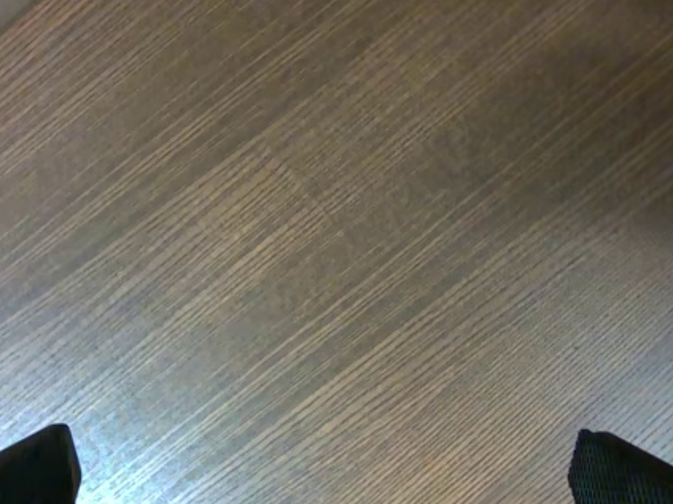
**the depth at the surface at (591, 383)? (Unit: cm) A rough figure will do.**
Around 24cm.

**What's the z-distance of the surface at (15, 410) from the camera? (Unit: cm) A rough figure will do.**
Around 26cm.

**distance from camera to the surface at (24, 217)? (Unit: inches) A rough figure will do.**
Around 11in.

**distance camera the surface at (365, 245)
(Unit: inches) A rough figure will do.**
Around 10in.

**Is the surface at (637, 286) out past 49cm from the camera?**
No.

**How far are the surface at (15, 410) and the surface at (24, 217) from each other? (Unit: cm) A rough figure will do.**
Around 10cm.

